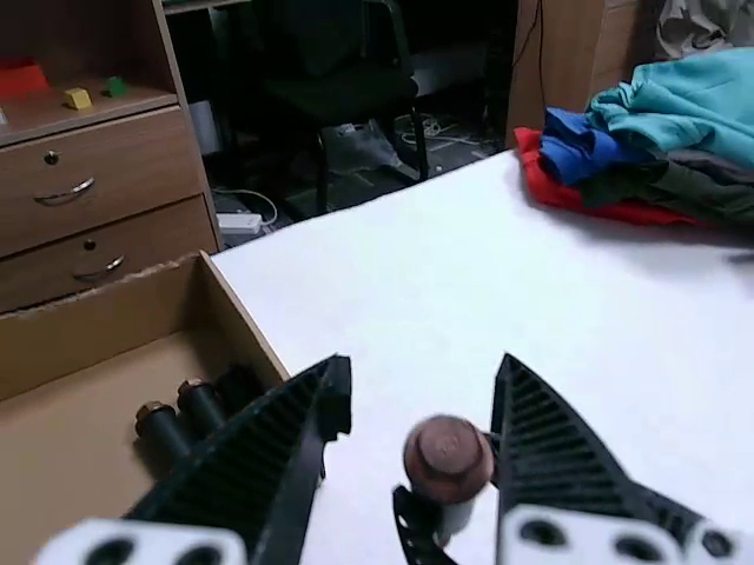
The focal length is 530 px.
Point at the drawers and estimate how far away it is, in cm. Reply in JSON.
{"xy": [83, 177], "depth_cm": 101.2}
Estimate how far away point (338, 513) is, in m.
0.258
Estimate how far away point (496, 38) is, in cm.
230.4
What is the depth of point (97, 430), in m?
0.299
